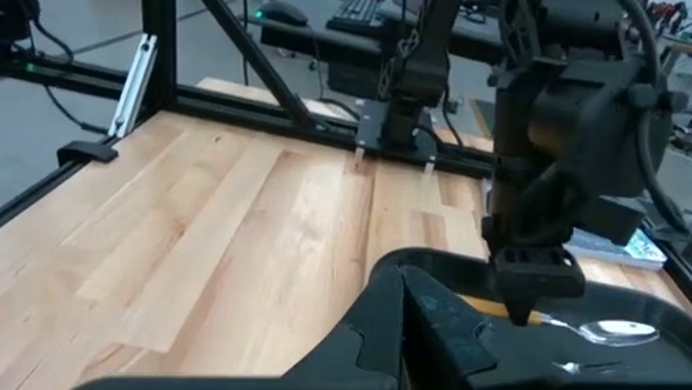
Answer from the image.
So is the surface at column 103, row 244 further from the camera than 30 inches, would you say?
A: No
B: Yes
A
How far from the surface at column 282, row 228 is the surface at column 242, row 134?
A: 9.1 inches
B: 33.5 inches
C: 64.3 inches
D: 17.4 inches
A
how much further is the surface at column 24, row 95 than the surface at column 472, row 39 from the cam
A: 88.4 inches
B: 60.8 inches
B
